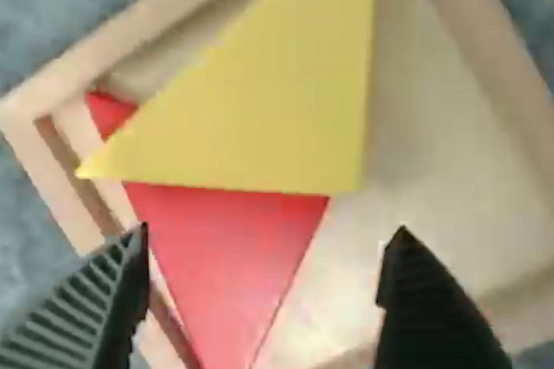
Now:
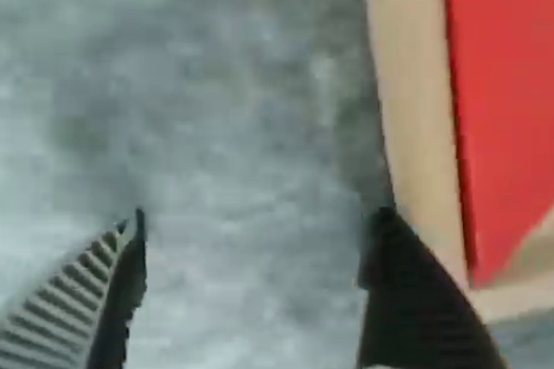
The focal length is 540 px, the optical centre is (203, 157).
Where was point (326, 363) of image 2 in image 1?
hidden
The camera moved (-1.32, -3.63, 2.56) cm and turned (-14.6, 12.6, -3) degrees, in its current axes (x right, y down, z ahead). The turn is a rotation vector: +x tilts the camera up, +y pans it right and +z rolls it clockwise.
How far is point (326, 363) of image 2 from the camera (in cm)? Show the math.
Match in image 1: hidden, so can't triangulate
Estimated depth ~ 14.0 cm
